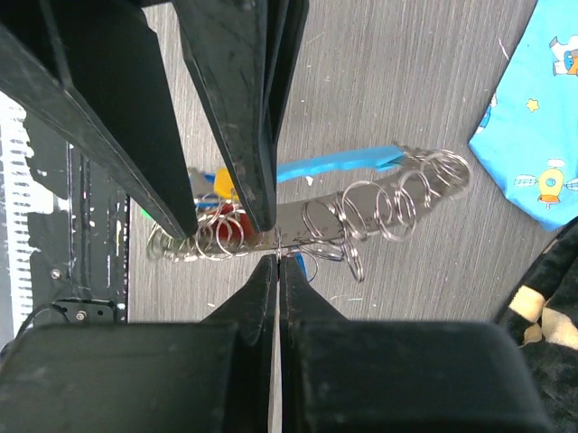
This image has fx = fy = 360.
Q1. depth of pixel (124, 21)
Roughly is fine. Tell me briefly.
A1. 10 centimeters or so.

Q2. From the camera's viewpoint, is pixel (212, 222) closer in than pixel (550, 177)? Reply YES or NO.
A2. YES

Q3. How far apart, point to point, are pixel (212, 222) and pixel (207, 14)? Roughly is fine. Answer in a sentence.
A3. I'd say 11 centimeters.

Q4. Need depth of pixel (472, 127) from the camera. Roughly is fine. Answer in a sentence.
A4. It's 38 centimeters away.

